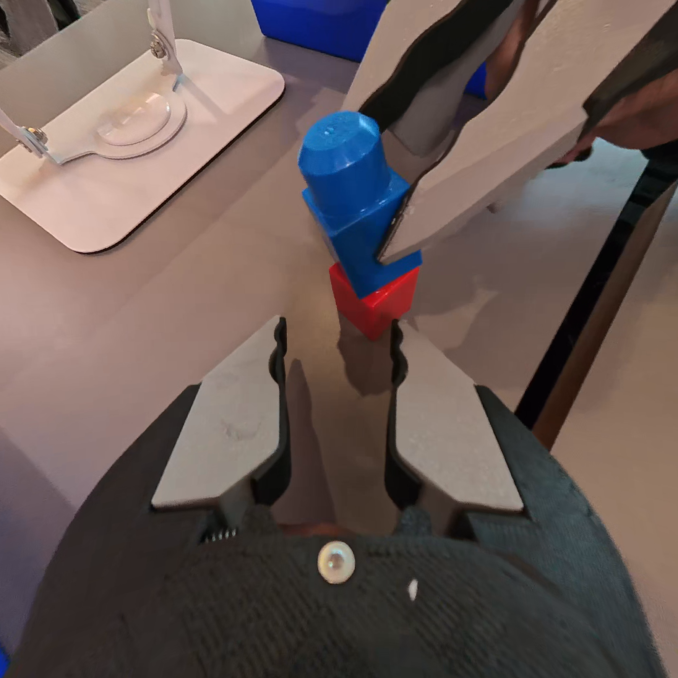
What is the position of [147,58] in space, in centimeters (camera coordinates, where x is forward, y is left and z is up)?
(30.8, 18.6, 27.1)

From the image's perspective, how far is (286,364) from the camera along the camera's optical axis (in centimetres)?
17.3

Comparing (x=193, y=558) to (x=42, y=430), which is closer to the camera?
(x=193, y=558)

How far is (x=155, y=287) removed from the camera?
0.203 m

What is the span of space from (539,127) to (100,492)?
0.137 meters

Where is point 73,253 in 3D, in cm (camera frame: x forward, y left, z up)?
(22.2, 18.9, 6.0)

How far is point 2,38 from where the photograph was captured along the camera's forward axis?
80.62 inches

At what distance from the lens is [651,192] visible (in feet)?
0.650

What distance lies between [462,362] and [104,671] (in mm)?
160

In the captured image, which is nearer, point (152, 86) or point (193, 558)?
point (193, 558)

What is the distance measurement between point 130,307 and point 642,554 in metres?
0.291

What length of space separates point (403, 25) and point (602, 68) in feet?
0.203

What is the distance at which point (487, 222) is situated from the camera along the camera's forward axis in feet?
0.645

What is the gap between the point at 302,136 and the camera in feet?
0.812

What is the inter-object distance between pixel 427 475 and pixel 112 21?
54.7cm

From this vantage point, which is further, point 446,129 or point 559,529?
point 446,129

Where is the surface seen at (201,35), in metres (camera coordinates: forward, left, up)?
(0.323, 0.139, 0.307)

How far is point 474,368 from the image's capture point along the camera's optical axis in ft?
0.529

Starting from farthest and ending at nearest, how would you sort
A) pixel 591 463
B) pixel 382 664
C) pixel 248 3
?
pixel 248 3 → pixel 591 463 → pixel 382 664

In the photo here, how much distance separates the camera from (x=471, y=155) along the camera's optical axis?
91mm

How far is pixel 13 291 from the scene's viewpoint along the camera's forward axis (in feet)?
0.702

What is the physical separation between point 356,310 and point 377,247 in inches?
1.79

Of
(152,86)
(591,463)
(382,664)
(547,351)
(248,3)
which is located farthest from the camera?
(248,3)
